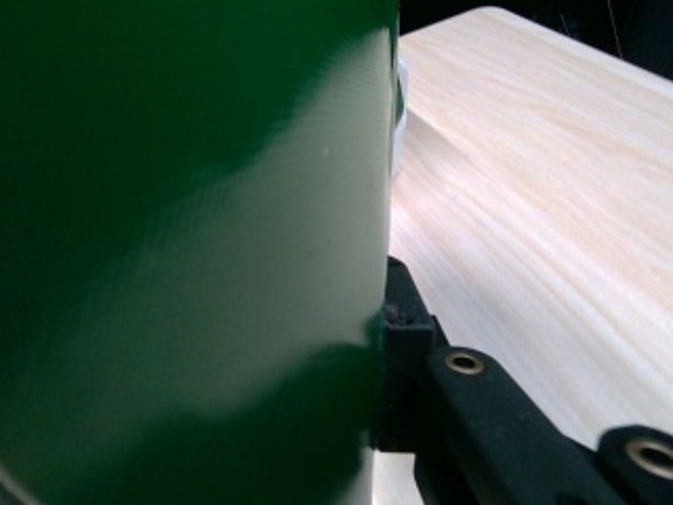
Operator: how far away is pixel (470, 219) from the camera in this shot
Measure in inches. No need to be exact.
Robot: About 14 inches.
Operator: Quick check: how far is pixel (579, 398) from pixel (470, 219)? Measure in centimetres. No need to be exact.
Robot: About 14 centimetres.
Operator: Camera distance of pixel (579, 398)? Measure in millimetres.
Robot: About 252 millimetres.
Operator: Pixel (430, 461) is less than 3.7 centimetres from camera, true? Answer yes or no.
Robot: No.
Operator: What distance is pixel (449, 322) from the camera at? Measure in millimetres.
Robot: About 292 millimetres.
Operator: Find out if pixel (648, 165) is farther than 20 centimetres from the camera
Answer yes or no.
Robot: Yes.
